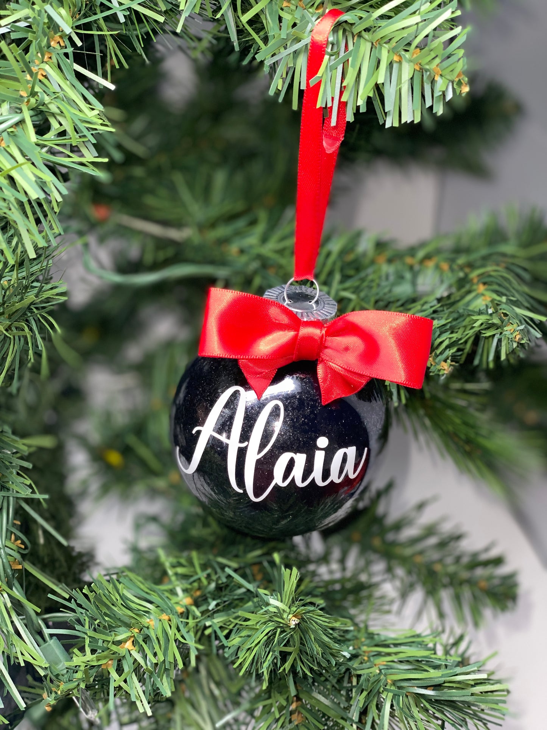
**Question:** How much distance separates the camera from the black christmas ornament seen at x=275, y=440? Use a full sentence.
**Answer:** From the viewpoint of this photo, the black christmas ornament seen at x=275, y=440 is 32.6 cm away.

**Question:** How much distance separates the camera from the bow tail seen at x=338, y=381? Use a full sentence.
**Answer:** From the viewpoint of this photo, the bow tail seen at x=338, y=381 is 33.3 cm away.

**Question:** How much distance separates the camera from the silver ornament cap seen at x=304, y=301? Use a full sentence.
**Answer:** From the viewpoint of this photo, the silver ornament cap seen at x=304, y=301 is 35.0 cm away.

**Question:** How much distance separates the camera from the red ribbon loop seen at x=317, y=155? Use a full sentence.
**Answer:** From the viewpoint of this photo, the red ribbon loop seen at x=317, y=155 is 32.8 cm away.

